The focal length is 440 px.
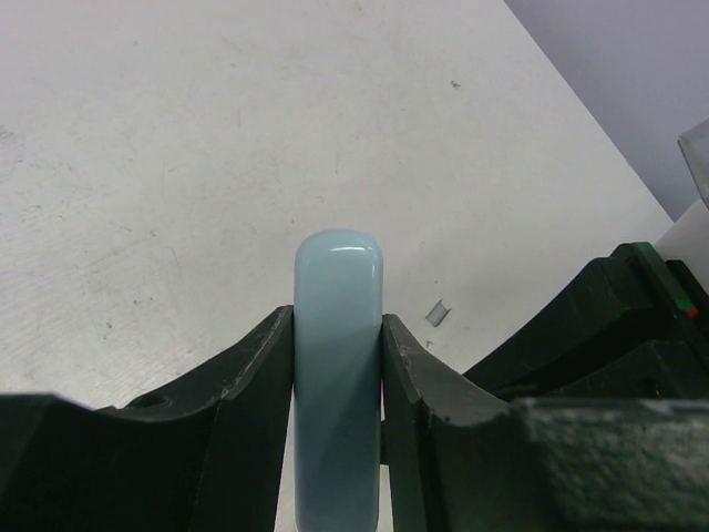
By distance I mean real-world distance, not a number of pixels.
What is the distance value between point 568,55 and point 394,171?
14.63 inches

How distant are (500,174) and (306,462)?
436mm

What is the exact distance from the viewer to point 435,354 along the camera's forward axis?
0.397 metres

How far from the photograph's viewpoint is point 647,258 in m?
0.140

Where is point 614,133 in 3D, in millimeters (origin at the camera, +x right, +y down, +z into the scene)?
(377, -198, 620)

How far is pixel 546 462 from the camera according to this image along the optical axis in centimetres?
3.1

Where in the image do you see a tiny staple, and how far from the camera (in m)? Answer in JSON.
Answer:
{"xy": [440, 313], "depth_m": 0.412}

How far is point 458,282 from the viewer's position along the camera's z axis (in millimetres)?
430

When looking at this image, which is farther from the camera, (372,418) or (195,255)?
(195,255)

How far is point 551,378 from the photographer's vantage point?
15.7 centimetres

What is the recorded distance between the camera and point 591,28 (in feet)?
1.885

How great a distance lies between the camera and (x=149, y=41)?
0.393 meters

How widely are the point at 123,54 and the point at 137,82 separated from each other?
1.19 inches

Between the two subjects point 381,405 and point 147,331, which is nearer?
point 381,405

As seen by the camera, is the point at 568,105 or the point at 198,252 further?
the point at 568,105

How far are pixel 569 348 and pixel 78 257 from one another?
328 mm

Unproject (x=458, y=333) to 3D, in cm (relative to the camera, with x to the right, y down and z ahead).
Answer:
(10.0, 5.9, 41.2)

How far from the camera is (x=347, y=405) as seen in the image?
13.7cm
